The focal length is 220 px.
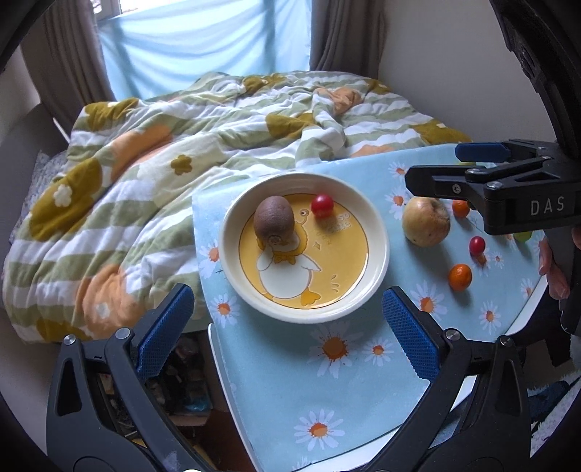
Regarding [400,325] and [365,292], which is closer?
[400,325]

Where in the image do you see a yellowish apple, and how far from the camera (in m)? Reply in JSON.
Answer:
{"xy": [426, 221], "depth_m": 0.241}

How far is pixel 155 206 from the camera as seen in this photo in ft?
1.779

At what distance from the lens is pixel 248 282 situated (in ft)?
0.796

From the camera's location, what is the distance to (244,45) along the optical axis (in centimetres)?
104.4

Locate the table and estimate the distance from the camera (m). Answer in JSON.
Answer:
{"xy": [326, 392], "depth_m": 0.184}

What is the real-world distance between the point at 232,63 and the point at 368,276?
4.730 ft

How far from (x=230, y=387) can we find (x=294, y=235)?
0.645 ft

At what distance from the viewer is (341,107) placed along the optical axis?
32.11 inches

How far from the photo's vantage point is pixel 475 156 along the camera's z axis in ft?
0.485

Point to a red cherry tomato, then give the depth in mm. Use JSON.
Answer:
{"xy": [322, 206], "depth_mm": 285}

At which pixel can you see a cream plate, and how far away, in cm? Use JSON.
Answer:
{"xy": [377, 232], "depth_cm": 26.6}

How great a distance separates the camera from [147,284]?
0.420 metres

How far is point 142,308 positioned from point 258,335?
14.49 inches

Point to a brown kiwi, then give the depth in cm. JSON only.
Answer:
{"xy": [273, 219], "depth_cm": 25.6}

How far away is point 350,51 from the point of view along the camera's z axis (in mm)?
1114

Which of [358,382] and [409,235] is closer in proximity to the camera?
[358,382]

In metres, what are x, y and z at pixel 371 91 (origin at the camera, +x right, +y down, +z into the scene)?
(0.423, -0.676, 0.956)

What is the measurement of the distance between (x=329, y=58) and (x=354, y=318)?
1.476m

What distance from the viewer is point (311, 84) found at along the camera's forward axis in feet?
3.042

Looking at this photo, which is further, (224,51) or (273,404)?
(224,51)

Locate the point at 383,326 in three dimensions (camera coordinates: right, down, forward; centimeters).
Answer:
(11.0, 12.2, 22.5)
